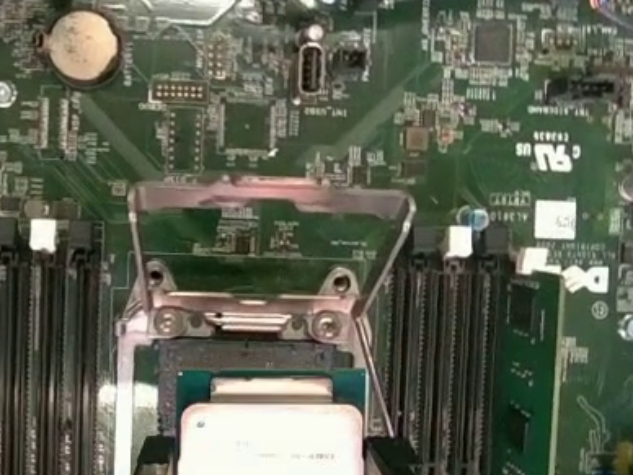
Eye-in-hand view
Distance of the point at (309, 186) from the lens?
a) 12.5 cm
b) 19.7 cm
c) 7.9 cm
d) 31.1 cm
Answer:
b
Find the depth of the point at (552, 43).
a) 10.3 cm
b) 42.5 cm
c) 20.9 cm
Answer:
c
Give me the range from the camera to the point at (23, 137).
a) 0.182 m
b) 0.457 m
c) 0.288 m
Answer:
a
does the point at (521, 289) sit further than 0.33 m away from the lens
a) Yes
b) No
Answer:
b
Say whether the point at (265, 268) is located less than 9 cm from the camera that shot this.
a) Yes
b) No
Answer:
b
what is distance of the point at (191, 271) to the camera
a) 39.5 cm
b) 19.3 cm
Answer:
b
